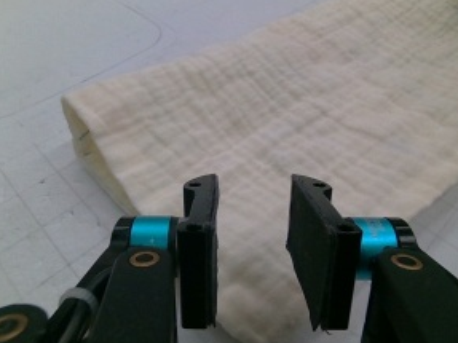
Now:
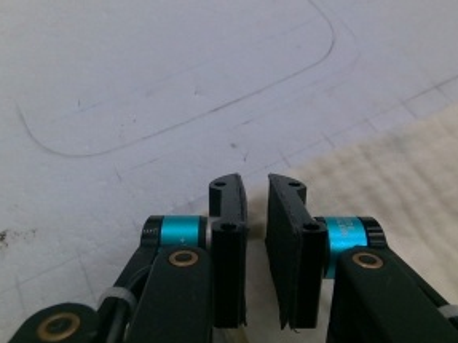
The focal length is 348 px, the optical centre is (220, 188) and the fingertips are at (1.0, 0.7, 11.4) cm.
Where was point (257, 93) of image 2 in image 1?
[111, 68]
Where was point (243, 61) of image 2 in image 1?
[101, 54]
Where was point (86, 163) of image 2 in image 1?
out of view
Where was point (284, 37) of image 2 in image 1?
[127, 37]
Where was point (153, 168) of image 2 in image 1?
[45, 116]
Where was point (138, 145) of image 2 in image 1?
[33, 107]
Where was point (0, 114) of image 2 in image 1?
out of view
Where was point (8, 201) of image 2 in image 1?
out of view
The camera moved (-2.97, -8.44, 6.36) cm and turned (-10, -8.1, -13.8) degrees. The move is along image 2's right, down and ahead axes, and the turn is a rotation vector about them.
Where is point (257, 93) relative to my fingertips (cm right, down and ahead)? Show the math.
In image 1: (111, 68)
Lens distortion: small
Without the rotation = (111, 68) rotated by (10, 8.1, 13.8) degrees = (196, -19)
Parallax in y = -19 - 93 = -112 px
Pixels from centre = -19 - 188 = -207 px
Depth = (focal length · move down - pixels from centre · move ahead) / parallax = (348 · (-8.44) - (-207) · 6.36) / (-112) = (-2937.12 - (-1316.52)) / (-112) = -1620.6 / (-112) = 14.5 cm
Right of the camera = (x - centre x) · depth / focal length = (257 - 220) · 14.5 / 348 = 1.5 cm
Down from the camera = (y - centre y) · depth / focal length = (93 - 188) · 14.5 / 348 = -4.0 cm
From the fingertips = (right, down, depth) - fingertips = (1.5, -4.0, 14.5) - (1.0, 0.7, 11.4) = (0.5, -4.7, 3.1) cm
Between the fingers? no
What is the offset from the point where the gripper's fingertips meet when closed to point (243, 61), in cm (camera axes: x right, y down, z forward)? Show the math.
In image 1: (101, 54)
Lens distortion: small
Without the rotation = (101, 54) rotated by (10, 8.1, 13.8) degrees = (189, -36)
Parallax in y = -36 - 61 = -97 px
Pixels from centre = -36 - 188 = -224 px
Depth = (focal length · move down - pixels from centre · move ahead) / parallax = (348 · (-8.44) - (-224) · 6.36) / (-97) = (-2937.12 - (-1424.64)) / (-97) = -1512.48 / (-97) = 15.6 cm
Right of the camera = (x - centre x) · depth / focal length = (243 - 220) · 15.6 / 348 = 1.0 cm
Down from the camera = (y - centre y) · depth / focal length = (61 - 188) · 15.6 / 348 = -5.7 cm
From the fingertips = (right, down, depth) - fingertips = (1.0, -5.7, 15.6) - (1.0, 0.7, 11.4) = (0.0, -6.4, 4.2) cm
Between the fingers? no
